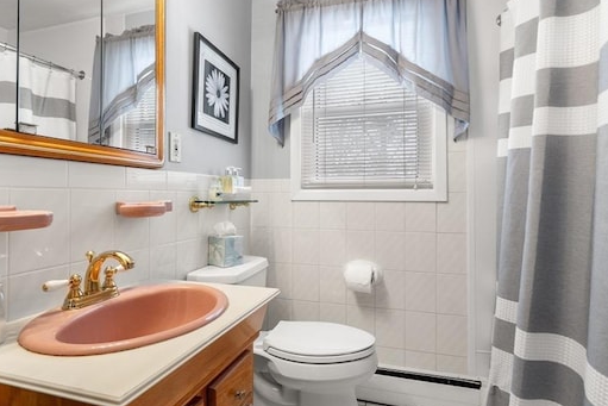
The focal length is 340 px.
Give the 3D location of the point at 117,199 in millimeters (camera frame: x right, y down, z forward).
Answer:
(-606, -12, 1091)

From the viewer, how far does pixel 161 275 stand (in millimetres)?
1282

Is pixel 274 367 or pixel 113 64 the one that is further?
pixel 274 367

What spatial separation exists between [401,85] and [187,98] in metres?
1.12

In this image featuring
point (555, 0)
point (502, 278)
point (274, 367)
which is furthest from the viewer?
point (274, 367)

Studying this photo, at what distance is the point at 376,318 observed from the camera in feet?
6.17

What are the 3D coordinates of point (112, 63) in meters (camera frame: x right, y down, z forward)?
(-0.62, -0.45, 1.09)

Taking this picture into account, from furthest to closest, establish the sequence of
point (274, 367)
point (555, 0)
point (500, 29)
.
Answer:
point (500, 29) → point (274, 367) → point (555, 0)

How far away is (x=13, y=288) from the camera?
2.63ft

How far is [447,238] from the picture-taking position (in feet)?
5.84

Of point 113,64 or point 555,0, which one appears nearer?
point 555,0

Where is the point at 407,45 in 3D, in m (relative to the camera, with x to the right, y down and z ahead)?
(0.54, -0.82, 1.77)

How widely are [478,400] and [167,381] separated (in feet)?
5.54

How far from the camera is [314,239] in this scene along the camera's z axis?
1.97m

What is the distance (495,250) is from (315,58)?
1.38 metres

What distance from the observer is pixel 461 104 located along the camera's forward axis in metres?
1.70

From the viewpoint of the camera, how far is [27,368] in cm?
58

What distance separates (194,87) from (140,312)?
0.98 m

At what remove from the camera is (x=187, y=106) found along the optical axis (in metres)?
1.48

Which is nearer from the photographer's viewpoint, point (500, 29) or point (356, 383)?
point (356, 383)

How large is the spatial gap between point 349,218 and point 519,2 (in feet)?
3.87

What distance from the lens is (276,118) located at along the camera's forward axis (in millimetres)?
1926

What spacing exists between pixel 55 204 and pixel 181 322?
484mm
